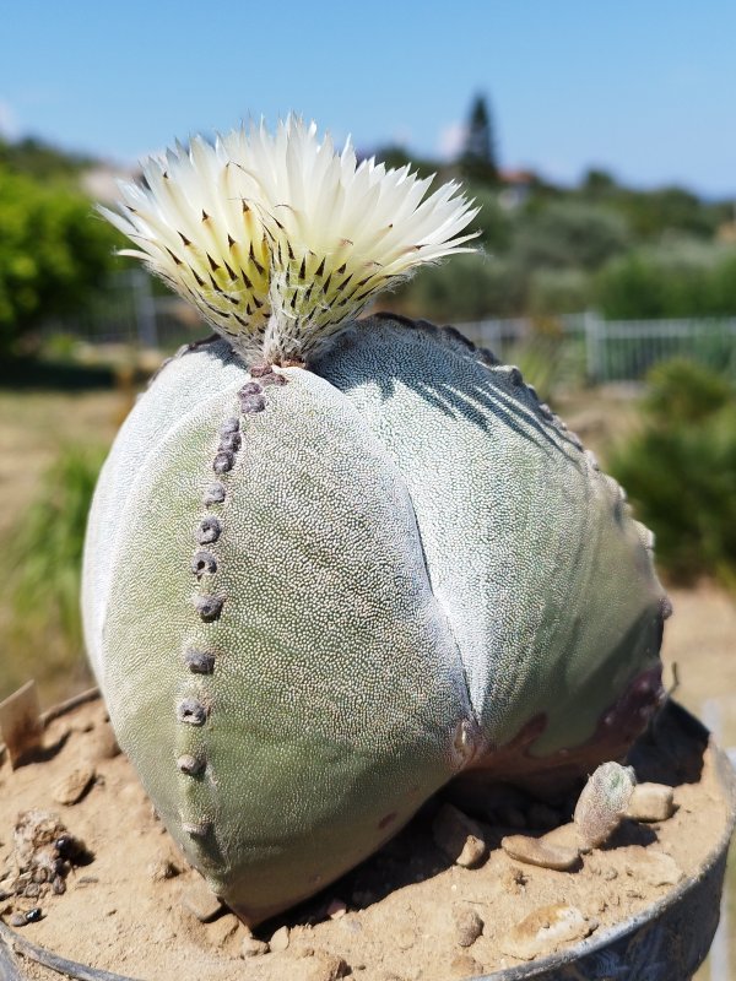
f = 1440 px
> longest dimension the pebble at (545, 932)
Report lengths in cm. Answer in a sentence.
In real life, the pebble at (545, 932) is about 1.7 cm long.
